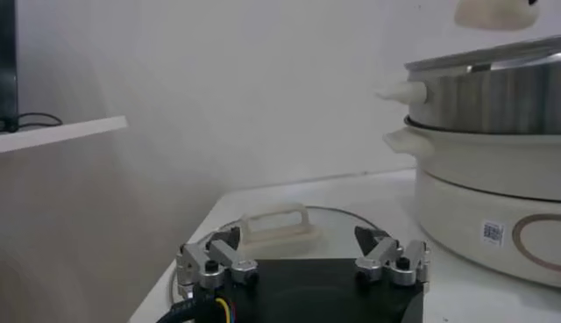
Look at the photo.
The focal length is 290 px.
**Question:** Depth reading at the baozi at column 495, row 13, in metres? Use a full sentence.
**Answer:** The z-distance from the camera to the baozi at column 495, row 13 is 0.290 m.

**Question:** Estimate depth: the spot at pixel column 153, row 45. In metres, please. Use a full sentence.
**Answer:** Along the camera's viewing axis, the spot at pixel column 153, row 45 is 0.604 m out.

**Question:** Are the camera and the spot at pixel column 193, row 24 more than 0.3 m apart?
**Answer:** yes

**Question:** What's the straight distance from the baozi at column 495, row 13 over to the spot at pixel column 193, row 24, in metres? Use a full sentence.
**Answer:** The distance of the baozi at column 495, row 13 from the spot at pixel column 193, row 24 is about 0.518 m.

